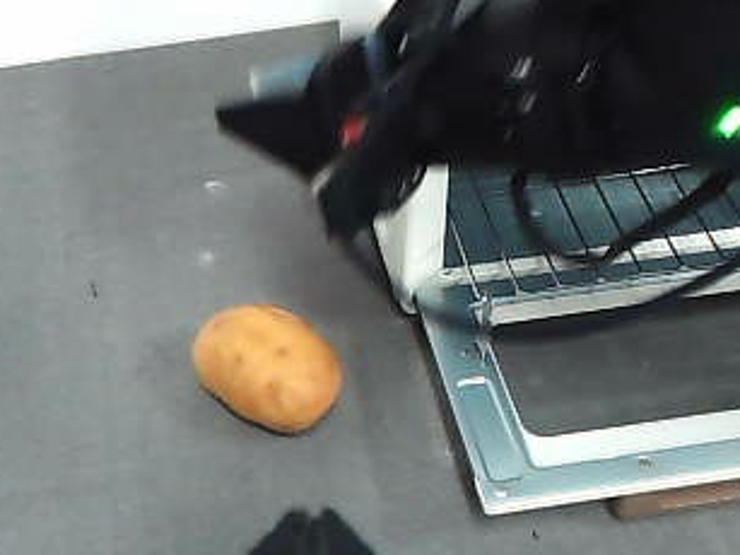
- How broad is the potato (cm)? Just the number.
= 8.8
